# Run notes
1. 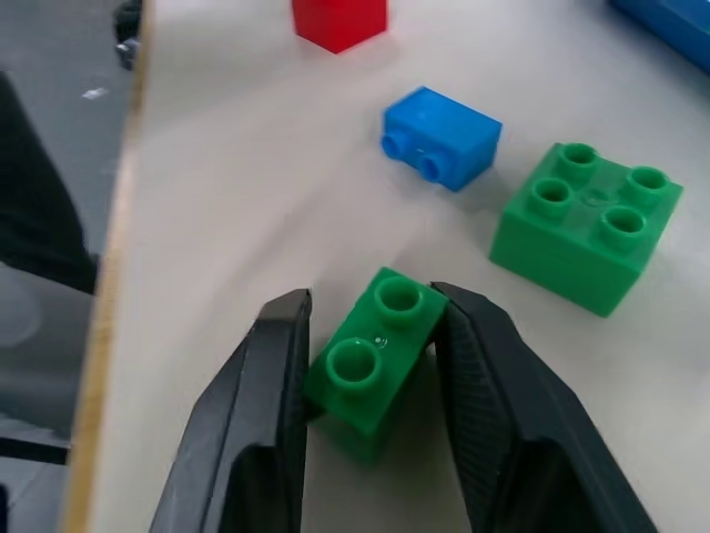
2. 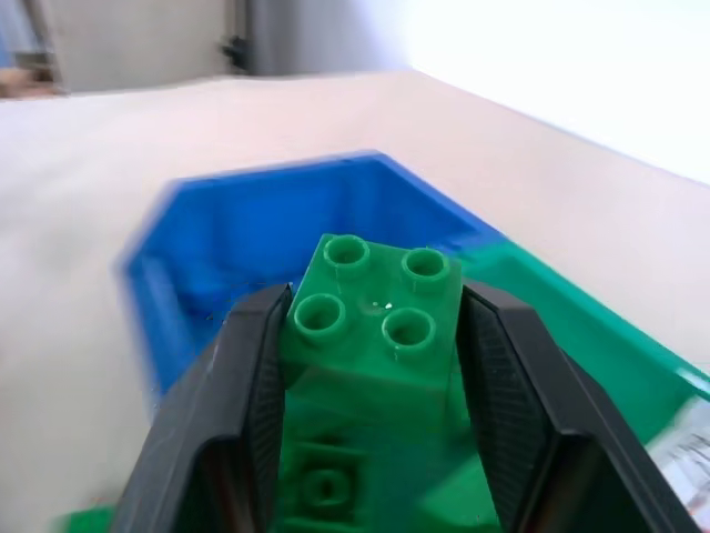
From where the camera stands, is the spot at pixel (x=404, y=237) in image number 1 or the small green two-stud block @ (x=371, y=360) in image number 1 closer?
The small green two-stud block @ (x=371, y=360) in image number 1
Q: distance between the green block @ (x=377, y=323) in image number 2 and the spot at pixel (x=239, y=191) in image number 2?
Approx. 20.0 centimeters
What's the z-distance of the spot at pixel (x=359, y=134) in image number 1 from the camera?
Approx. 16.0 centimeters
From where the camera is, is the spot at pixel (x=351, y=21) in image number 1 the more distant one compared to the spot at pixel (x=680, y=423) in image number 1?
Yes
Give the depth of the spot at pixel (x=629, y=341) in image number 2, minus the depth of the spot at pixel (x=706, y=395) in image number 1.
8.2 centimeters
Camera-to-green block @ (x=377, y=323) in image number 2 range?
Approx. 8.2 centimeters
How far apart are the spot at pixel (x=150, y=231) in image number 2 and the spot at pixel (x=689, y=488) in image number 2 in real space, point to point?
Approx. 25.3 centimeters
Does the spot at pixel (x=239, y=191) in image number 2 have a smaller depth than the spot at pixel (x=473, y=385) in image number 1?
No
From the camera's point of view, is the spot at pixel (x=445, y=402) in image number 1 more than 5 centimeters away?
Yes
